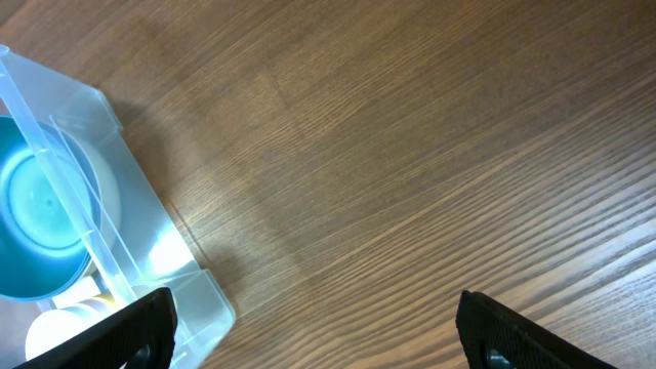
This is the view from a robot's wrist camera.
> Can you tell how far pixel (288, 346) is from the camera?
Roughly 0.361 m.
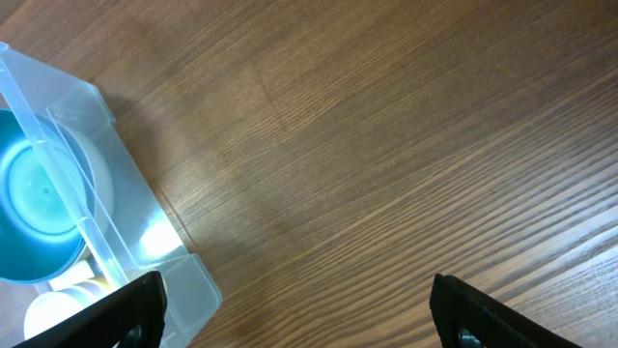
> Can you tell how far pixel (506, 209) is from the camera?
Roughly 0.307 m.
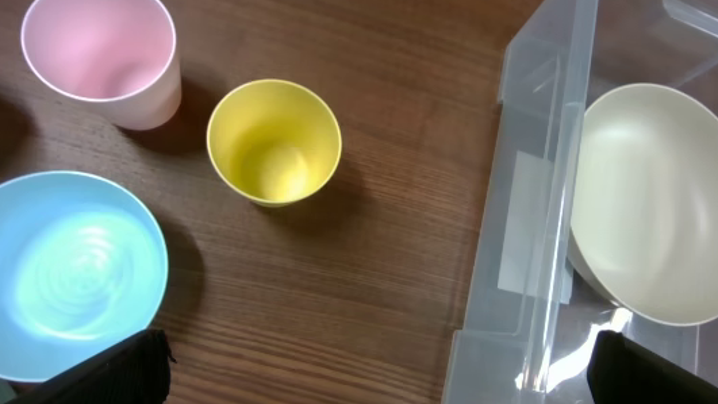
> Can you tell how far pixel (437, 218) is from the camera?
Roughly 0.360 m.
